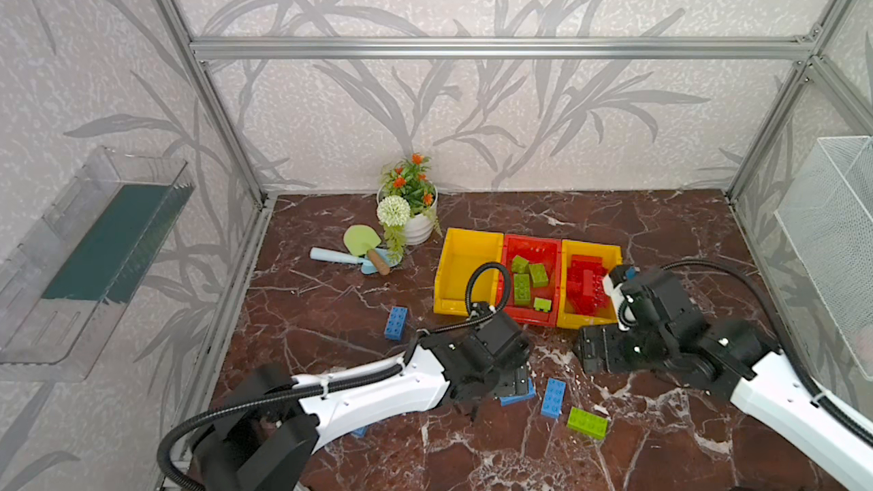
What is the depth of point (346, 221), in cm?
117.9
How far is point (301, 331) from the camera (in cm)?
99.7
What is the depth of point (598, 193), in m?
1.233
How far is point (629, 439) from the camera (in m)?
0.863
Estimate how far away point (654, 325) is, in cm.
60.0
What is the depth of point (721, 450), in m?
0.845
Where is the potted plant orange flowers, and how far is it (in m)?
(407, 205), 1.008 m
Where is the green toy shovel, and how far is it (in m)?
(360, 241), 1.135 m
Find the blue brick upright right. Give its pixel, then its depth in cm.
(551, 407), 88.1 cm
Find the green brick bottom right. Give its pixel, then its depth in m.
(581, 420), 0.866 m
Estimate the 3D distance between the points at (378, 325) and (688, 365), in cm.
62.7
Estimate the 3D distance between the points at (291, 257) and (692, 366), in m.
0.870
